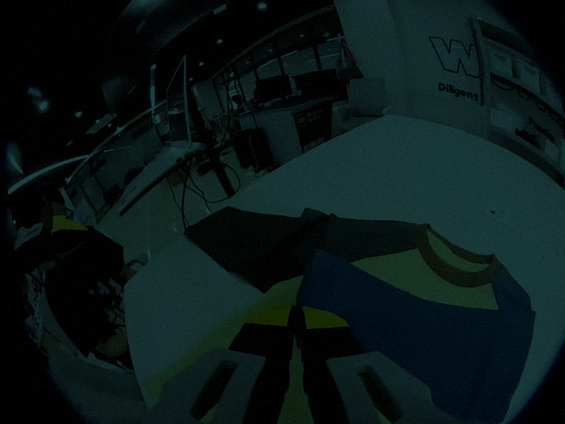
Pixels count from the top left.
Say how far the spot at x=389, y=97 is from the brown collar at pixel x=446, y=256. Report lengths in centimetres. 225.2 cm or so.
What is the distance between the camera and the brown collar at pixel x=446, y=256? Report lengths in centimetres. Somewhere near 16.6 cm.
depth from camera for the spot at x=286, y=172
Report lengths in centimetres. Maybe 42.6 cm.
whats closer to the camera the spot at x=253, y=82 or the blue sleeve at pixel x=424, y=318 Going with the blue sleeve at pixel x=424, y=318.
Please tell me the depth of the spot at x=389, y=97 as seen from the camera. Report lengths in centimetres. The spot at x=389, y=97 sits about 158.8 cm away.
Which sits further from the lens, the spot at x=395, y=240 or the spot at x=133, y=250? Farther: the spot at x=133, y=250
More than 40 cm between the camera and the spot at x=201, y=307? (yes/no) No.
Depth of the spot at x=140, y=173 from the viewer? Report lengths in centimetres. Looks like 47.0 cm.
